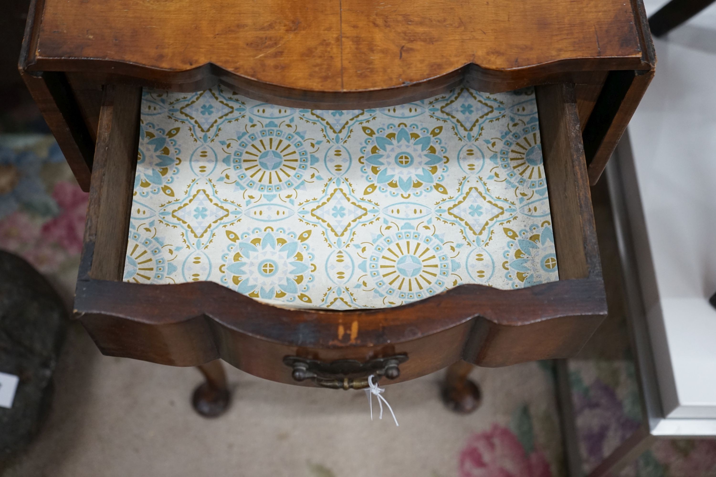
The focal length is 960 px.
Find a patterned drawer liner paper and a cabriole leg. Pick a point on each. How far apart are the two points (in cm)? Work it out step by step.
Patterned drawer liner paper: at (339, 197), depth: about 72.7 cm
Cabriole leg: at (212, 390), depth: about 95.3 cm
Gap across the image: about 22.3 cm
Depth gap = 95.3 - 72.7 = 22.6 cm
Straight-line distance = sqrt(gap across the image^2 + depth gap^2) = sqrt(22.3^2 + 22.6^2) = 31.7 cm
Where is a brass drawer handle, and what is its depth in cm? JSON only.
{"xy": [344, 371], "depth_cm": 63.6}
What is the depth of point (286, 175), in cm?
73.2
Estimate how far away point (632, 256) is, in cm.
89.5
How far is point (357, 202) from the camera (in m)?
0.725
